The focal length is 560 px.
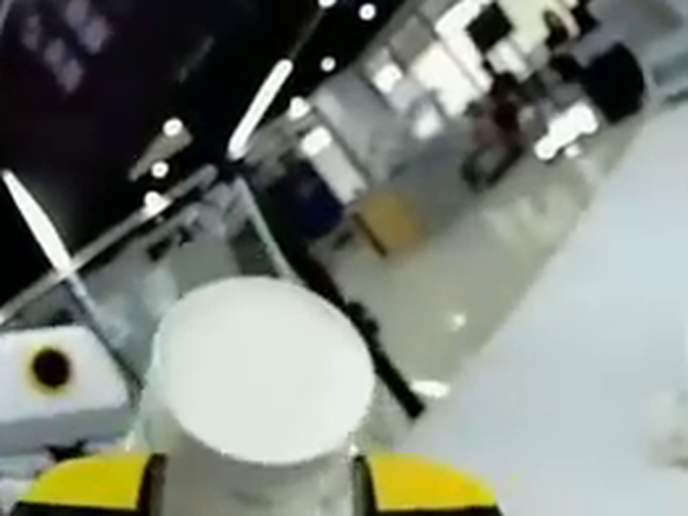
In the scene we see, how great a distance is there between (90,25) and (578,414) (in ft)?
2.43

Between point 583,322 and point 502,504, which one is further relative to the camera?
point 583,322

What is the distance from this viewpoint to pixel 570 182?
4027mm

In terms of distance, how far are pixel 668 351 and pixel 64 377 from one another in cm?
51.4

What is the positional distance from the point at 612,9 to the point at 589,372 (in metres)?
1.99

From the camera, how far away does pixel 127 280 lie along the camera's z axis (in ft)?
18.53

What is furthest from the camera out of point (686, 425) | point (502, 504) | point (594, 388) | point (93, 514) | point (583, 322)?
point (583, 322)

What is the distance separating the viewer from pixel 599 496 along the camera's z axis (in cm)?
39.0

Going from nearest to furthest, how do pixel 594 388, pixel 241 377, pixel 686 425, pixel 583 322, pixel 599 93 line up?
pixel 241 377 < pixel 686 425 < pixel 594 388 < pixel 583 322 < pixel 599 93

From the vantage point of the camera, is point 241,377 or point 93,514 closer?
point 93,514

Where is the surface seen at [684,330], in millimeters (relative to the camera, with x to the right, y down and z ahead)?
(346, 79, 488)

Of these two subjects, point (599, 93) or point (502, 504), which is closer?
point (502, 504)

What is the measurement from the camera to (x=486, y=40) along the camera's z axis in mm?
4539

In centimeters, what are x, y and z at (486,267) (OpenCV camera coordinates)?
(100.3, 7.5, 385.7)

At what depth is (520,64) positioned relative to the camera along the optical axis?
487.5 cm

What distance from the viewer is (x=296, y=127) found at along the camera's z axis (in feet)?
18.18

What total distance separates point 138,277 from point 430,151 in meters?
3.29

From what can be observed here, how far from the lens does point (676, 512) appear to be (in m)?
0.32

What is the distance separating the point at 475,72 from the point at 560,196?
172.2cm

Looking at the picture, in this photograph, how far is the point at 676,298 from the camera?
0.54m

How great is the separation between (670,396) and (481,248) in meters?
3.97

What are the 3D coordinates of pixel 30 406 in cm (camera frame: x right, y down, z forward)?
(-15.6, 8.0, 24.7)

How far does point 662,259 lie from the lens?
2.071 ft
